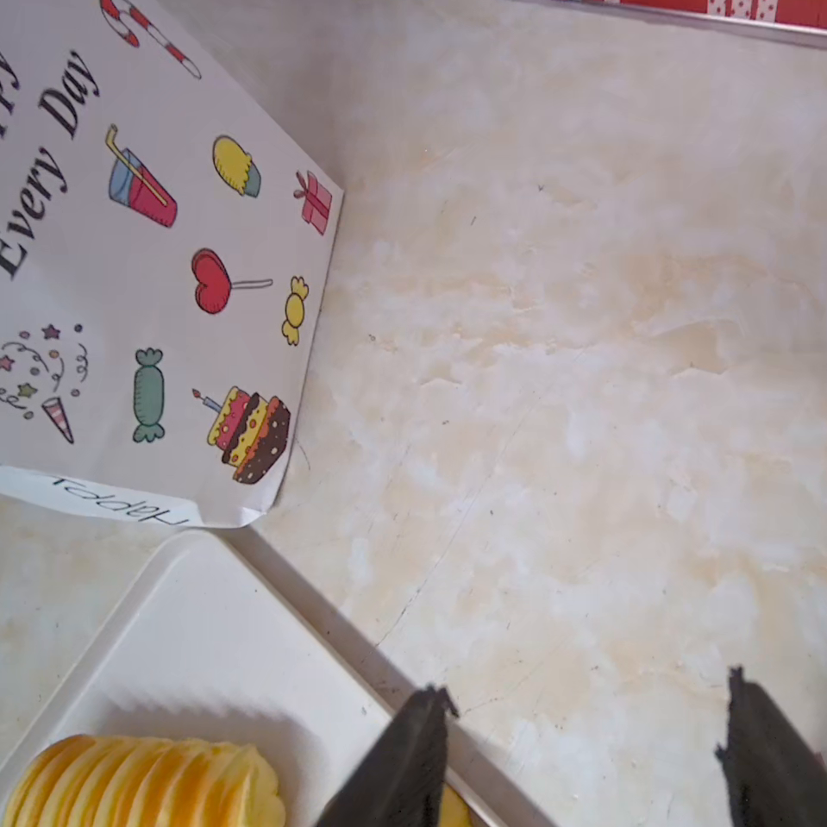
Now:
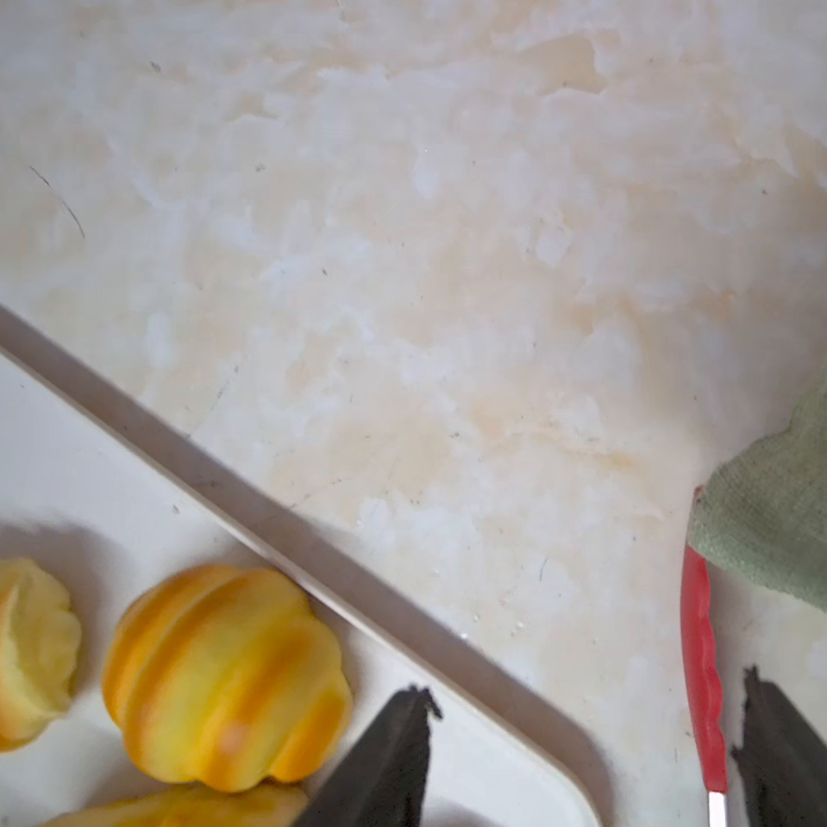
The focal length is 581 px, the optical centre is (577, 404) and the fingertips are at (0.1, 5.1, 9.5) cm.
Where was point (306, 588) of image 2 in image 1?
[464, 798]
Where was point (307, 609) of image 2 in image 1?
[468, 822]
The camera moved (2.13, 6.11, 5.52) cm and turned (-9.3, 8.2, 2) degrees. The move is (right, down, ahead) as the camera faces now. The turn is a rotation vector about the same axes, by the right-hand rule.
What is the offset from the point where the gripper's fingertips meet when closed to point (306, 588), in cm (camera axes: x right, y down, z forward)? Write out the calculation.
Match in image 1: (464, 798)
Lens distortion: small, but non-square pixels can throw off triangulation
Depth ≈ 22.7 cm
Right of the camera ≈ -10.6 cm
Down from the camera ≈ 6.7 cm
From the fingertips = (right, down, depth) - fingertips = (-10.6, 6.7, 22.7) - (0.1, 5.1, 9.5) = (-10.7, 1.6, 13.2) cm
Would the fingertips close on that exact spot? no
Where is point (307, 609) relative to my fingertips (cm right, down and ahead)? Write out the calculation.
Match in image 1: (468, 822)
Lens distortion: small
Corrected for the turn = (468, 822) rotated by (9.3, -8.2, -2) degrees = (406, 708)
Shift in x = 406 - 307 = 99 px
Pixels from centre = 406 - 577 = -171 px
Depth = (focal length · move right - pixels from centre · move ahead) / shift = (581 · 2.13 - (-171) · 5.52) / 99 = (1237.53 - (-943.92)) / 99 = 2181.45 / 99 = 22.0 cm
Right of the camera ≈ -10.3 cm
Down from the camera ≈ 7.3 cm
From the fingertips = (right, down, depth) - fingertips = (-10.3, 7.3, 22.0) - (0.1, 5.1, 9.5) = (-10.4, 2.2, 12.5) cm
Would the fingertips close on that exact spot? no
